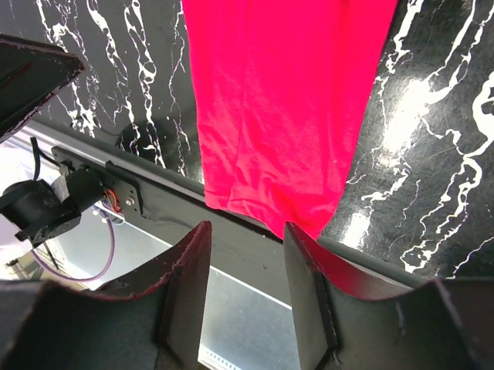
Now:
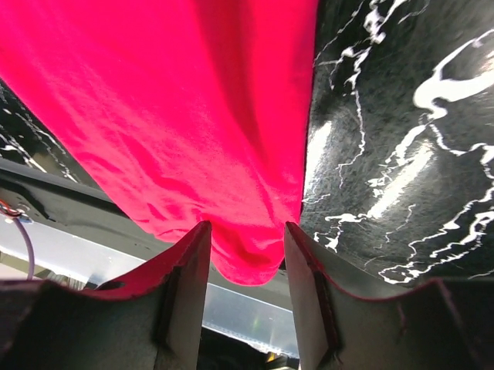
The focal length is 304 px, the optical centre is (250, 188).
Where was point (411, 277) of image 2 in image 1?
[425, 260]
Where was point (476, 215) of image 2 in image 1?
[459, 186]
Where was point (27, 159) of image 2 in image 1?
[157, 157]
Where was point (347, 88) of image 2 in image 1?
[377, 97]
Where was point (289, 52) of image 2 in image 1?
[350, 77]
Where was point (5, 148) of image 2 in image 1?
[146, 147]
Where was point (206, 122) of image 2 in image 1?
[298, 117]
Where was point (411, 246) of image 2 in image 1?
[421, 222]
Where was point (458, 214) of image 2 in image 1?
[448, 186]
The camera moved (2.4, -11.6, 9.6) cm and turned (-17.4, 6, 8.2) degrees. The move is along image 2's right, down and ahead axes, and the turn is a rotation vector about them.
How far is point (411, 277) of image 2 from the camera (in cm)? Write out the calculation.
Match in image 1: (425, 260)
Lens distortion: small
With the camera's turn undone = (425, 260) rotated by (17.4, -6, -8.2) degrees = (384, 144)
Parallax in y = 144 − 277 = -133 px
Pixels from centre = 144 − 188 = -44 px
Depth = (focal length × move down − pixels from centre × move ahead) ÷ parallax = (304 × (-11.6) − (-44) × 9.6) ÷ (-133) = (-3526.4 − (-422.4)) ÷ (-133) = -3104 ÷ (-133) = 23.3 cm
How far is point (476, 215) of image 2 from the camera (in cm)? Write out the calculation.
Match in image 1: (459, 186)
Lens distortion: small
With the camera's turn undone = (459, 186) rotated by (17.4, -6, -8.2) degrees = (417, 66)
Parallax in y = 66 − 215 = -149 px
Pixels from centre = 66 − 188 = -122 px
Depth = (focal length × move down − pixels from centre × move ahead) ÷ parallax = (304 × (-11.6) − (-122) × 9.6) ÷ (-149) = (-3526.4 − (-1171.2)) ÷ (-149) = -2355.2 ÷ (-149) = 15.8 cm
